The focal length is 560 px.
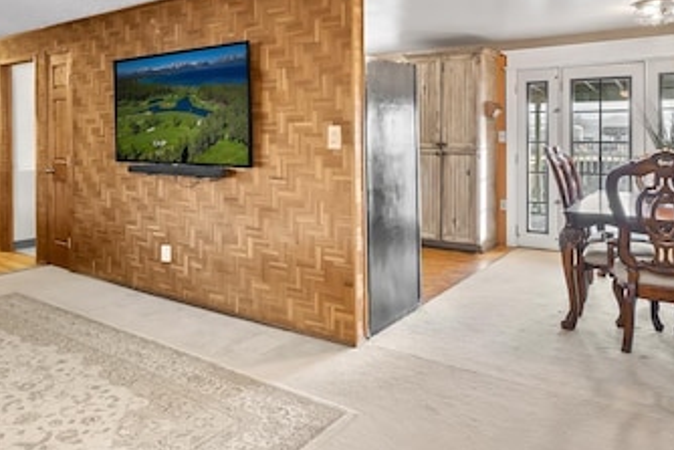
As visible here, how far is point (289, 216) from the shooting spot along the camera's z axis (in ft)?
11.8

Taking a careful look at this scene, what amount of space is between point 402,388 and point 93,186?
324 cm

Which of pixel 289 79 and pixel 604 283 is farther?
pixel 604 283

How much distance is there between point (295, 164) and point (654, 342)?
2.36 metres

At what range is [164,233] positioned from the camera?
14.0 ft

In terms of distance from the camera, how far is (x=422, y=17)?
4920 millimetres

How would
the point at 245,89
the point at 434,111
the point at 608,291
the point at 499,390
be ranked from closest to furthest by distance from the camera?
the point at 499,390, the point at 245,89, the point at 608,291, the point at 434,111

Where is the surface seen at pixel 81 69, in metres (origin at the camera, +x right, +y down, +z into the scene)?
(-2.27, -1.38, 4.69)

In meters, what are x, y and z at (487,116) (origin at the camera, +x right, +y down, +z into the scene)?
(1.60, -1.21, 6.19)

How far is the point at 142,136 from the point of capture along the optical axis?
166 inches

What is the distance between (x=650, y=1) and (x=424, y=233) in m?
3.14

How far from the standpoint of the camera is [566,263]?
3820 mm

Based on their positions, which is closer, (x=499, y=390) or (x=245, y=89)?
(x=499, y=390)

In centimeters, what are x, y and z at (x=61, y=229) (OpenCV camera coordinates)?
(-260, 3, 513)

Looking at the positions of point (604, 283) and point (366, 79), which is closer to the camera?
point (366, 79)

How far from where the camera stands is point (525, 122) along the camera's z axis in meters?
6.28

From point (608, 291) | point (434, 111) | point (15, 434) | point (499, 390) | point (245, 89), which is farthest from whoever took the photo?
point (434, 111)

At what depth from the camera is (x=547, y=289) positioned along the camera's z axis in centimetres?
477

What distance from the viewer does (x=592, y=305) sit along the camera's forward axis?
4.35 meters

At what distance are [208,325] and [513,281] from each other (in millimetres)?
2653

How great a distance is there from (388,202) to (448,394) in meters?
1.35

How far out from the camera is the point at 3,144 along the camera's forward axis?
567 cm

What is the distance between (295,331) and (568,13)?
356 centimetres
